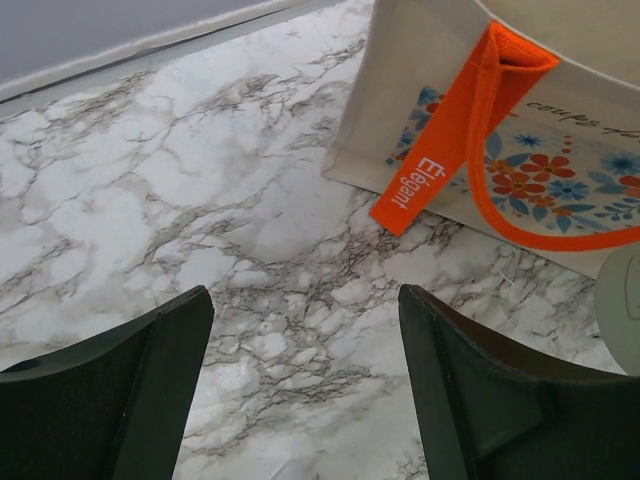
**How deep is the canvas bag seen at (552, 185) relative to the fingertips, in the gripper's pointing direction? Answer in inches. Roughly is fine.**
7 in.

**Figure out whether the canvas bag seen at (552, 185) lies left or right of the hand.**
Right.

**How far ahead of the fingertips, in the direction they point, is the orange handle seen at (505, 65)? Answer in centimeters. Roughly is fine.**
11 cm.

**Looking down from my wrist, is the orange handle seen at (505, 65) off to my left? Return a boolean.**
False

